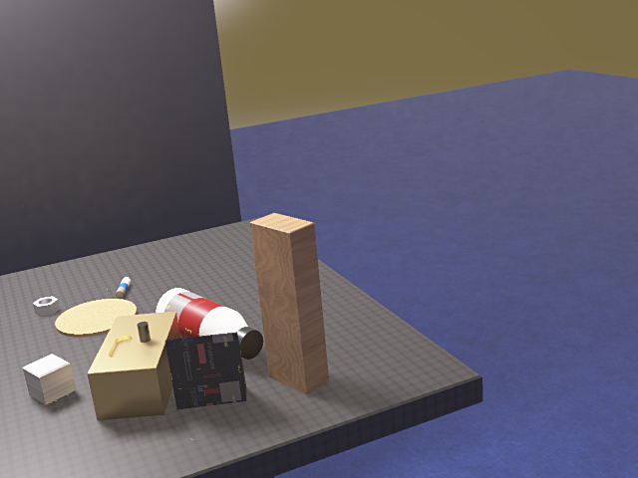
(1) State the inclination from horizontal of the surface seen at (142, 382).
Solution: 90°
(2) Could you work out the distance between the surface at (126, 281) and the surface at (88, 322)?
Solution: 4.1 inches
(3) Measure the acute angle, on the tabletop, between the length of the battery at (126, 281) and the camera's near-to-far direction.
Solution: 0°
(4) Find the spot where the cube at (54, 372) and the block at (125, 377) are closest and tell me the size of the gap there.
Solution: 1.4 inches
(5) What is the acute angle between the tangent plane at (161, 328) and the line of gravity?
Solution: 90°
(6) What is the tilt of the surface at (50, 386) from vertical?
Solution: 0°
